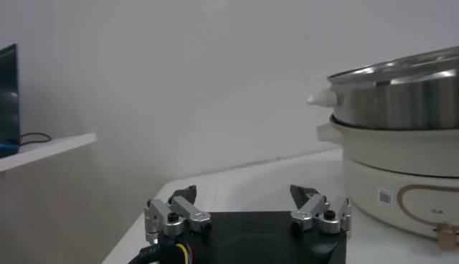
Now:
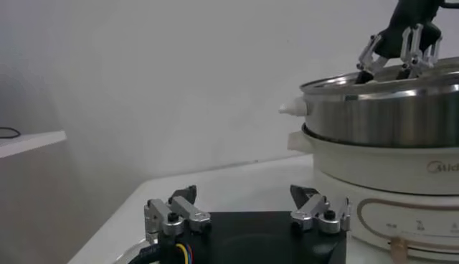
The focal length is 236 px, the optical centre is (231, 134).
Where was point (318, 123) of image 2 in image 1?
[348, 111]
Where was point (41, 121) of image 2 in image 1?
[67, 127]
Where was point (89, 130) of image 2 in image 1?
[112, 134]
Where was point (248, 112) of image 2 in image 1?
[268, 109]
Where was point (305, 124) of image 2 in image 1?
[333, 115]
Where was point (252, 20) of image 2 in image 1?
[268, 18]
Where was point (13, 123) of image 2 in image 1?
[39, 128]
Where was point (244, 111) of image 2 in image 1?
[263, 109]
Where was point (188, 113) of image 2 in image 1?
[208, 113]
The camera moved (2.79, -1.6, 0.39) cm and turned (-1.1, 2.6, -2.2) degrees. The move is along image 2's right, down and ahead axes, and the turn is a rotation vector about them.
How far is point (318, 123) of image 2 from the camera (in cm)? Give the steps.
In image 1: (348, 111)
Lens distortion: small
Corrected for the turn = (348, 111) rotated by (1.1, -2.6, 2.2) degrees = (336, 111)
Shift in x = 336 - 318 = 18 px
Pixels from centre = 336 - 231 = 105 px
Depth = (focal length · move right - pixels from centre · move ahead) / shift = (236 · 2.79 - 105 · 0.39) / 18 = (658.44 - 40.95) / 18 = 617.49 / 18 = 34.3 cm
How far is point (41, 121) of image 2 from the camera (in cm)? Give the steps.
In image 1: (67, 127)
Lens distortion: small
Corrected for the turn = (67, 127) rotated by (1.1, -2.6, 2.2) degrees = (51, 115)
Shift in x = 51 - 41 = 10 px
Pixels from centre = 51 - 231 = -180 px
Depth = (focal length · move right - pixels from centre · move ahead) / shift = (236 · 2.79 - (-180) · 0.39) / 10 = (658.44 - (-70.2)) / 10 = 728.64 / 10 = 72.9 cm
